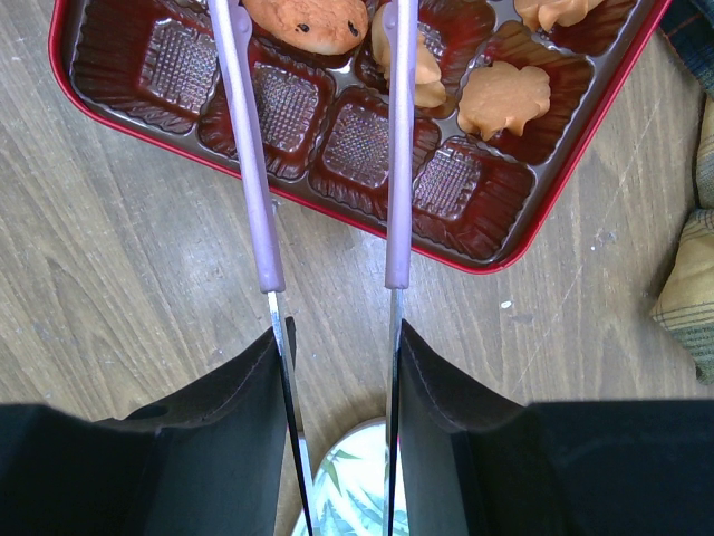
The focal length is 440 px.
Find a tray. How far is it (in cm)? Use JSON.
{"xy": [135, 64], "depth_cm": 18.3}
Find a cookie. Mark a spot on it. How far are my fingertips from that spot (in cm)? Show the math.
Where the fingertips would meet: pixel (342, 328), depth ≈ 14.9 cm
Cookie: pixel (320, 27), depth ≈ 14.5 cm
Ahead = object depth - fingertip depth = 14.5 - 14.9 = -0.4 cm
Right of the fingertips ≈ -0.7 cm
Down from the fingertips ≈ -10.0 cm
Distance = sqrt(ahead^2 + right^2 + down^2) = sqrt((-0.4)^2 + (-0.7)^2 + (-10.0)^2) = 10.0 cm
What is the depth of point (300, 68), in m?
0.193
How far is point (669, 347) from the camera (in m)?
0.272
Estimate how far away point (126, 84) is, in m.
0.180
